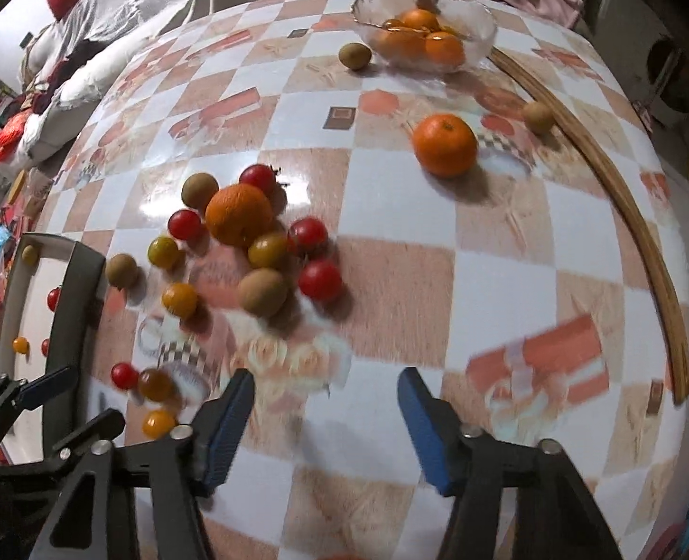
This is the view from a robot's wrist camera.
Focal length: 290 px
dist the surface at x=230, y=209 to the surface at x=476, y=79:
0.223 metres
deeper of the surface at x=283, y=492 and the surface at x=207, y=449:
the surface at x=283, y=492
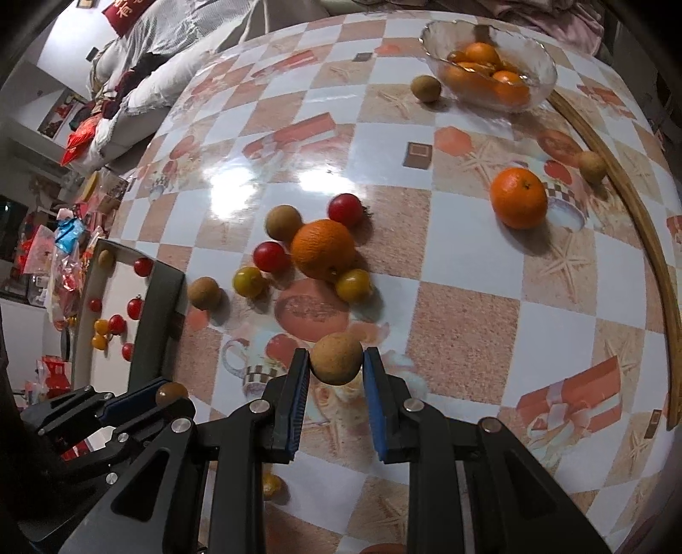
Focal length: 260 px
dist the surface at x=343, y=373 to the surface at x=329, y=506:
0.118 metres
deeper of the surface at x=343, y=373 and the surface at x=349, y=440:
the surface at x=349, y=440
